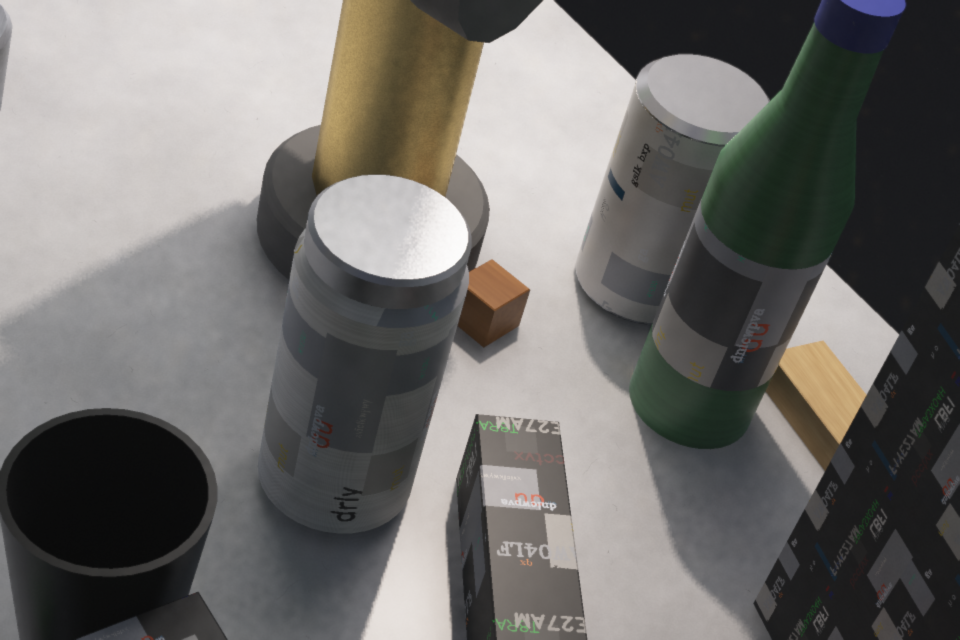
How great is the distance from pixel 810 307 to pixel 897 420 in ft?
0.854

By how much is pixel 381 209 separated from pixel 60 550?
170mm

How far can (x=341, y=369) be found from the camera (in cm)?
60.4

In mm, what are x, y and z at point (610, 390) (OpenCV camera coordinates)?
(62, 33, 770)

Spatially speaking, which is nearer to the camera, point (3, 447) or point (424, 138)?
point (3, 447)

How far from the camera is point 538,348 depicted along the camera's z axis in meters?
0.780

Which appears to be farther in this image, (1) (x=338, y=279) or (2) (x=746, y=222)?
(2) (x=746, y=222)

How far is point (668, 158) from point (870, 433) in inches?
7.27

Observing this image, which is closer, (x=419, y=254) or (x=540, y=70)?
(x=419, y=254)

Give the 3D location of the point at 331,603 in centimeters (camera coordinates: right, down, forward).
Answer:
(-5.9, 11.3, 65.1)

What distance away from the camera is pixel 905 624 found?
594 mm

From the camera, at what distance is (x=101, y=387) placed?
0.706 metres

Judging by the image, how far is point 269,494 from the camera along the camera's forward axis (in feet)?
2.206

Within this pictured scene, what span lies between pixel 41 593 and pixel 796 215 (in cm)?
32.8

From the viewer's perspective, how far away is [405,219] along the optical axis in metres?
0.601

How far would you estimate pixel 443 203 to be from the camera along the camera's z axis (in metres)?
0.612

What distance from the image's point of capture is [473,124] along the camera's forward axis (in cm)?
89.7

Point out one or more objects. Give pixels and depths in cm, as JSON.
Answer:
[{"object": "block", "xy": [492, 303], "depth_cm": 75.8}, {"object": "bottle", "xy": [762, 237], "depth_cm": 66.7}]
